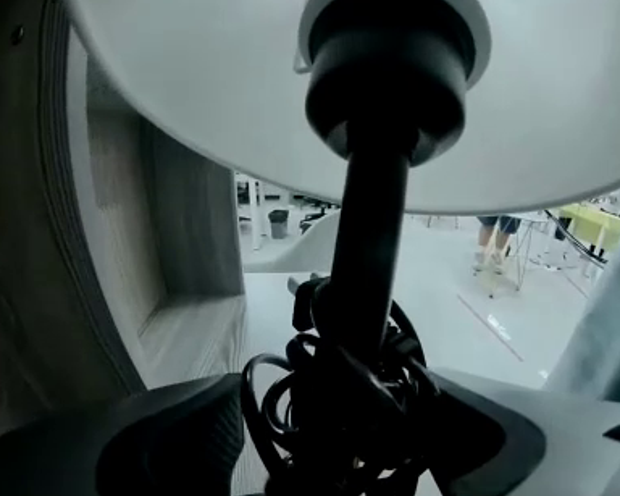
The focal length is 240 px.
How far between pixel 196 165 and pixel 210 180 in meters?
0.029

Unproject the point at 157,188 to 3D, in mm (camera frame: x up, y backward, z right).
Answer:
(89, -323, -224)

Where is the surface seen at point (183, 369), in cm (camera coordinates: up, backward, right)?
(-13.7, -24.4, -14.6)

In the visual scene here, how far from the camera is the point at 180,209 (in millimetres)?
332

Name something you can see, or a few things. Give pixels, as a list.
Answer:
- black stem (370,228)

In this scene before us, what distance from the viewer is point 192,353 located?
269 millimetres

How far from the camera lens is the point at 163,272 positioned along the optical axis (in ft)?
1.186

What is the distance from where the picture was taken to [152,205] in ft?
1.080

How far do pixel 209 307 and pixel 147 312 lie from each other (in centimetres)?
9.2

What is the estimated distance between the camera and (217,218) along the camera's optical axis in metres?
0.338

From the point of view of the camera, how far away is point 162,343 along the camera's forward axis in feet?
0.909

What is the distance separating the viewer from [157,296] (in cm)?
34.4

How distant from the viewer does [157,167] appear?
1.030 ft
